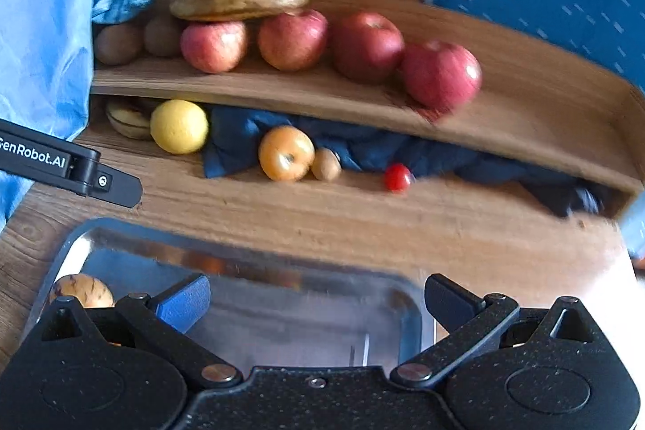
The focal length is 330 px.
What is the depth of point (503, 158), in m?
0.29
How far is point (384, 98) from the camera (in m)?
0.29
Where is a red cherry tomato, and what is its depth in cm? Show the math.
Position in the image: (398, 178)
Opposite edges: (387, 168), (407, 188)
Size in pixels = √((407 - 387)² + (188 - 168)²) = 28 px
True size ≈ 2.5 cm
Depth = focal length · true size / size in pixels = 330 · 2.5 / 28 = 29.5 cm
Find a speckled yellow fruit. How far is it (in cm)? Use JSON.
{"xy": [178, 123], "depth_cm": 29.0}
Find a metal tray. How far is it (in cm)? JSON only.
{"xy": [277, 310], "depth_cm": 22.9}
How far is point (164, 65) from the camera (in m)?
0.32
